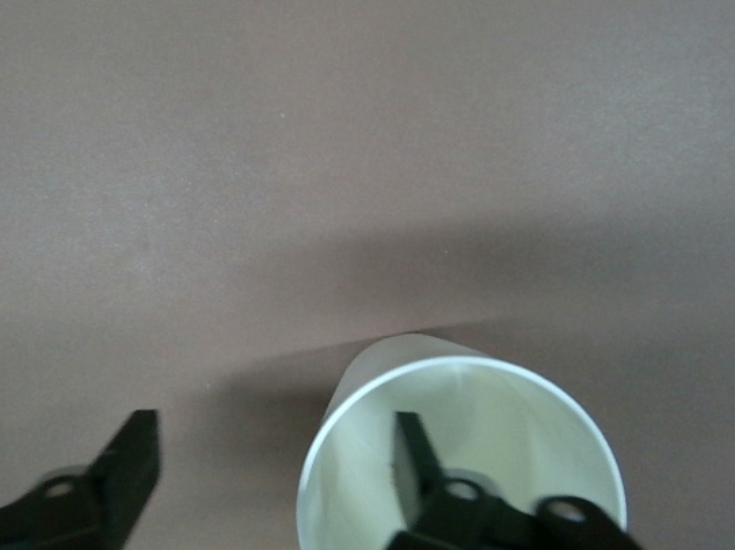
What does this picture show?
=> A robot gripper's two black fingers are at a white cup on a plain greyish-brown surface, with one finger over the cup's opening.
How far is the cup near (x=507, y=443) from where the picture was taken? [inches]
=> 7.4 inches.
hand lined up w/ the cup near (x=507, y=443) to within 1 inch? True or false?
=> False.
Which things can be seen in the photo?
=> A white cup, two black gripper fingers and a plain greyish-brown surface are in view.
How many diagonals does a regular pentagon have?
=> A regular pentagon has five diagonals.
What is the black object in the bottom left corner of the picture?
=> It is one of the gripper's fingers.
